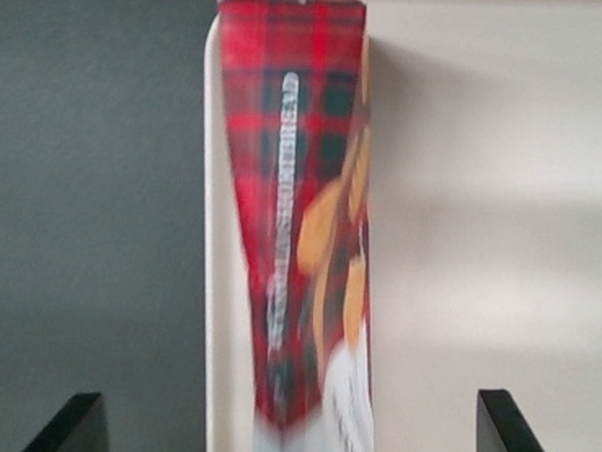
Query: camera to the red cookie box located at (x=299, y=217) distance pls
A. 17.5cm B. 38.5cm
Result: A.
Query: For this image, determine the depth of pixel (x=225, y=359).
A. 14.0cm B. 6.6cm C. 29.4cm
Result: C.
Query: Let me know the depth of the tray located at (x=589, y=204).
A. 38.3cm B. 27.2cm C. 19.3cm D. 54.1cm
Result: B.
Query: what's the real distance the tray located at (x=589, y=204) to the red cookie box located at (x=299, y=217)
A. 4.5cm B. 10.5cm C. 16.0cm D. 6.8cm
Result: C.
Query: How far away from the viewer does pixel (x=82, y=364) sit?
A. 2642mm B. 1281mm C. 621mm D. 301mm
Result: D.
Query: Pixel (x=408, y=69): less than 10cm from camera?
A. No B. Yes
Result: A.
